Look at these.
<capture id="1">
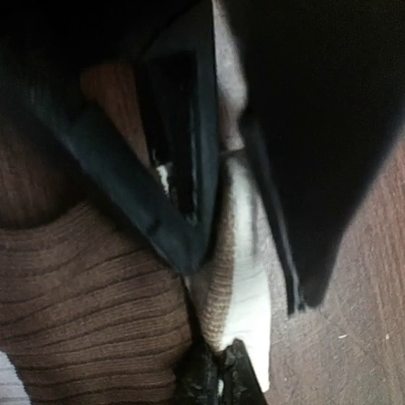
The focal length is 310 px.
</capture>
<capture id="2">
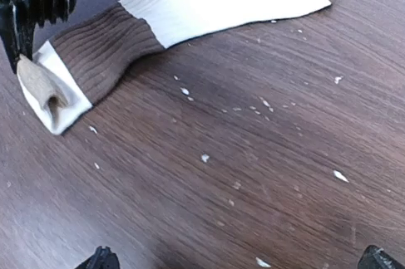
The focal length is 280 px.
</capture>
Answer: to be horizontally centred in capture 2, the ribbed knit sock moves right.
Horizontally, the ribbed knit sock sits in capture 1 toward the left.
